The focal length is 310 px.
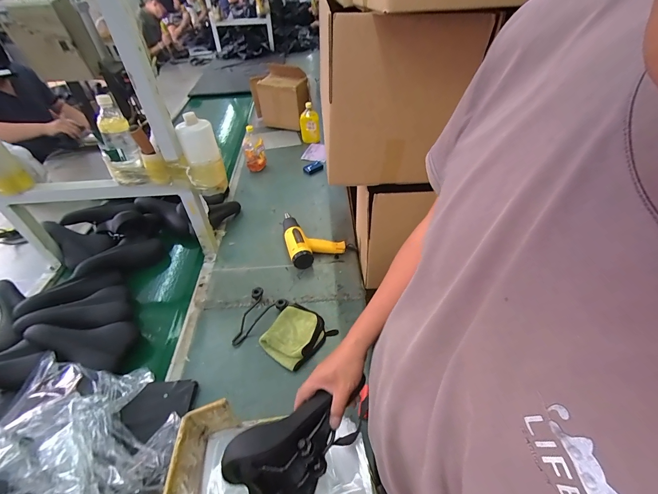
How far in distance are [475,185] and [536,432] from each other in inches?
6.67

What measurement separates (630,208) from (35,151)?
2.38 metres

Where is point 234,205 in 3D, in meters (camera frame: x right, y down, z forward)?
(-0.376, -0.167, 1.237)

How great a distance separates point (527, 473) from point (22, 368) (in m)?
1.08

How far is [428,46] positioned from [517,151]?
1.587ft

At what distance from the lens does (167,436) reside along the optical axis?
2.111 ft

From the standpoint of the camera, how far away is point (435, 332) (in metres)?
0.27

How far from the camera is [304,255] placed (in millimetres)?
1005

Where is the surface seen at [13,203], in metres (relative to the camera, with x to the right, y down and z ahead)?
(-0.955, -0.131, 0.938)

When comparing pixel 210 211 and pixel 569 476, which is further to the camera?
pixel 210 211

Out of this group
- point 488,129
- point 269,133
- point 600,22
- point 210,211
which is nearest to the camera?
point 600,22

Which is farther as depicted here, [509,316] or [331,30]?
[331,30]

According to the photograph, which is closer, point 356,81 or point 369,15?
point 369,15

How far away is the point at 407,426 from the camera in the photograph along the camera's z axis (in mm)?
310

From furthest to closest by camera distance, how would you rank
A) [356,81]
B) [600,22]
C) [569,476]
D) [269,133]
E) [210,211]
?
[269,133]
[210,211]
[356,81]
[600,22]
[569,476]

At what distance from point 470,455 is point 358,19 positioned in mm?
637

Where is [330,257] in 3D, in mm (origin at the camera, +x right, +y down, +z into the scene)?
(7, 37, 1060)

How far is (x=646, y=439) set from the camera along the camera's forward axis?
13.4 cm

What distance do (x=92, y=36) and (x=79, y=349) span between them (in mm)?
1801

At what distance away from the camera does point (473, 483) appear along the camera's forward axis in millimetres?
235

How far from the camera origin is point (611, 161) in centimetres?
15.2

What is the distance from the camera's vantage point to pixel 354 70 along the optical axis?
0.59 meters

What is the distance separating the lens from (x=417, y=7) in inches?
18.72
